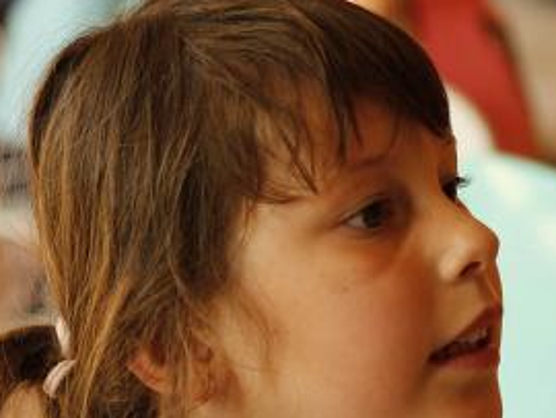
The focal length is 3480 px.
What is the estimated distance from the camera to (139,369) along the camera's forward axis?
5.41ft

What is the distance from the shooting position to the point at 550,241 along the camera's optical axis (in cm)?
264

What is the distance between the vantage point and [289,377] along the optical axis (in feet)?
5.16

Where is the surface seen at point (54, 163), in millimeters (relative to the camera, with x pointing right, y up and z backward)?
(-105, 21, -1639)

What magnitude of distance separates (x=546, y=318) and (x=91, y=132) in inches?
40.2

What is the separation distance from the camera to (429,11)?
642 centimetres

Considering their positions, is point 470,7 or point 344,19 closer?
point 344,19

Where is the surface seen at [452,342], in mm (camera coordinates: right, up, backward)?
(78, -60, -1554)

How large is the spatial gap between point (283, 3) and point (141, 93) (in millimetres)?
78

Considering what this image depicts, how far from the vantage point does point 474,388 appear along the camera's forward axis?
155cm

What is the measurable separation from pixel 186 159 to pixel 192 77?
0.14 ft

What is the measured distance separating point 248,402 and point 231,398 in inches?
0.5

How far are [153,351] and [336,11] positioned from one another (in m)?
0.18

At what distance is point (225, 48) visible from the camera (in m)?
1.59

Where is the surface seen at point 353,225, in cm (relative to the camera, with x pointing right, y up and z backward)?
(3, -1, -156)

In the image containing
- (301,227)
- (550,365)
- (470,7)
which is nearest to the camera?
(301,227)

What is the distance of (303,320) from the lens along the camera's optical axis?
1.55 metres

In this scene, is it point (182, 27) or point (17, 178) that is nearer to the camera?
point (182, 27)

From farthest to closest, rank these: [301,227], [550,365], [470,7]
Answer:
[470,7], [550,365], [301,227]

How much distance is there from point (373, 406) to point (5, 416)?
0.30m

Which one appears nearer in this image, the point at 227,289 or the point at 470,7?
the point at 227,289

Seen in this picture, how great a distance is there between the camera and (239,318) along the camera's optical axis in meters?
1.59

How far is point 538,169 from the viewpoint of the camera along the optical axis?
2.75 metres
